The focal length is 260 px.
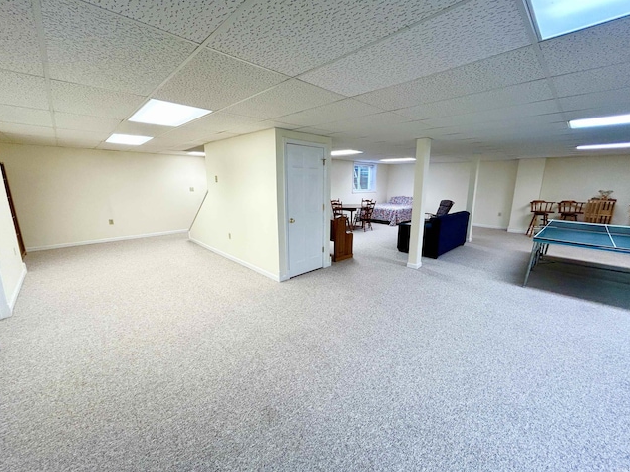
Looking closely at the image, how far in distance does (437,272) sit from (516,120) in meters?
2.33

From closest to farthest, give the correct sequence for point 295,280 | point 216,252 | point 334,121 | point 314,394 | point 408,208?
1. point 314,394
2. point 334,121
3. point 295,280
4. point 216,252
5. point 408,208

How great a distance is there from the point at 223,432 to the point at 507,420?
1747mm

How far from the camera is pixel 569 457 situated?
1.43 m

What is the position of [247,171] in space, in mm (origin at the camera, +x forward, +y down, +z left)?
(4118, -1008, 1055)

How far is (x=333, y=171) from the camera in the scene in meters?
8.92

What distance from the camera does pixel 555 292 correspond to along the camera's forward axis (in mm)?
3485

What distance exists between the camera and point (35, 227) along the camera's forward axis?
17.4ft

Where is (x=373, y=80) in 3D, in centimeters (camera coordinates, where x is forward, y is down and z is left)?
(175, -104, -39)

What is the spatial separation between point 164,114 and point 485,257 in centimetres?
573

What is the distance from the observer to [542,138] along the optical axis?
13.3 feet

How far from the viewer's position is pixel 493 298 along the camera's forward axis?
3320 mm

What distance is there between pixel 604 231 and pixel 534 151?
7.20 ft

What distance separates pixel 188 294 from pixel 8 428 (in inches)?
76.0

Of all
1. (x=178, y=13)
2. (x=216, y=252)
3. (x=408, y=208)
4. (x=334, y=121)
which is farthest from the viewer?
(x=408, y=208)

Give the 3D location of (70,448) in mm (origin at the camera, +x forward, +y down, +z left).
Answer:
(1461, 1184, 1361)

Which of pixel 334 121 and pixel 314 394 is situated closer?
pixel 314 394

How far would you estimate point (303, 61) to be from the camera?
1.46 meters

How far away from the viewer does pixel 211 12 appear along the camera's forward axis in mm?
1034

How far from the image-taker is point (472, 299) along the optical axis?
3.30 m

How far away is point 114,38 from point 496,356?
329 centimetres

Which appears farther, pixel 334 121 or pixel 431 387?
pixel 334 121

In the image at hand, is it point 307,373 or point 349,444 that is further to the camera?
point 307,373
